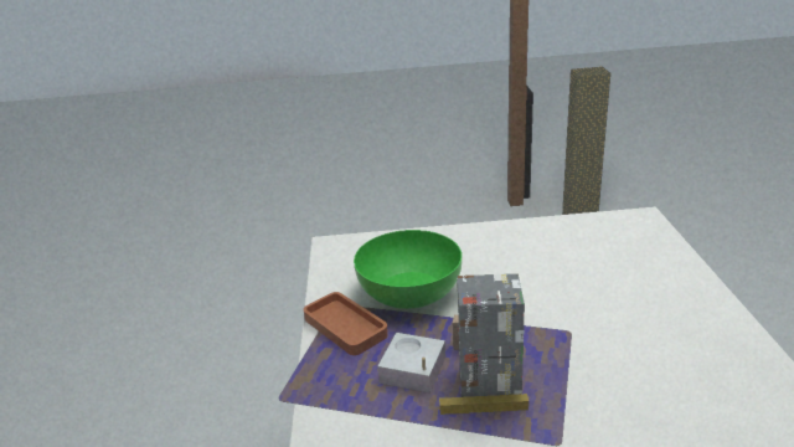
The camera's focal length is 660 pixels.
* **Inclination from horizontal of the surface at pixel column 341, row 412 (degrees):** 2
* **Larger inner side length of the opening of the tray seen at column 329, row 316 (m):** 0.15
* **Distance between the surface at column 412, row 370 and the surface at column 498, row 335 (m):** 0.16
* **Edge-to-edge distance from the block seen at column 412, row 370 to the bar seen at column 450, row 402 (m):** 0.03
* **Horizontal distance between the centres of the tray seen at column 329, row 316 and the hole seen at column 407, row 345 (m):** 0.16
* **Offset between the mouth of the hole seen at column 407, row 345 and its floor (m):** 0.01
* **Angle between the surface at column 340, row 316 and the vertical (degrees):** 90
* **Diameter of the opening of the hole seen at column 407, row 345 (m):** 0.04
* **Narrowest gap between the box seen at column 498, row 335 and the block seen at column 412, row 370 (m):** 0.03
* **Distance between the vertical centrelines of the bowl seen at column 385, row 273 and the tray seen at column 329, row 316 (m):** 0.15
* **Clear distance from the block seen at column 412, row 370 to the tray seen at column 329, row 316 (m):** 0.04
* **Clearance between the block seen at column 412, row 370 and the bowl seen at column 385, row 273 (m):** 0.07
